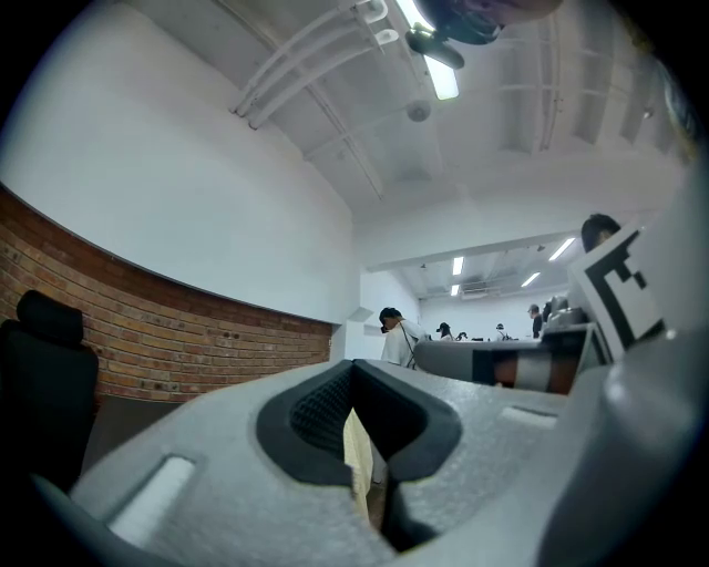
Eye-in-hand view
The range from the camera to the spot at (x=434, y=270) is 4.10 m.
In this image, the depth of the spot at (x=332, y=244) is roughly 1.90 m.
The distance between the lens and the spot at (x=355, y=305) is 1.87 m.
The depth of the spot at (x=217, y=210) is 0.82 m.
